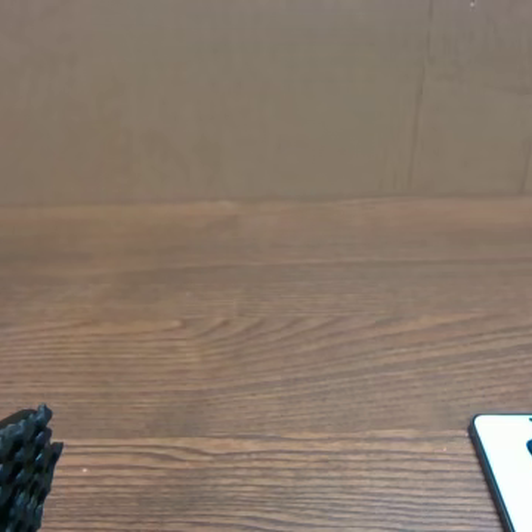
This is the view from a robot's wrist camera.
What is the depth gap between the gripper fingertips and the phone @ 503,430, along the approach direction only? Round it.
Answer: about 15 cm
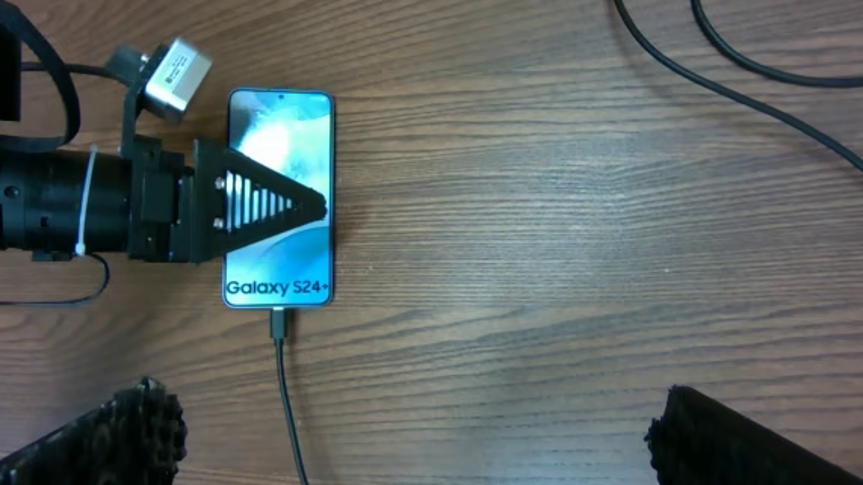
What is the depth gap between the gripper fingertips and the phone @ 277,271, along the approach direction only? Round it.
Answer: about 24 cm
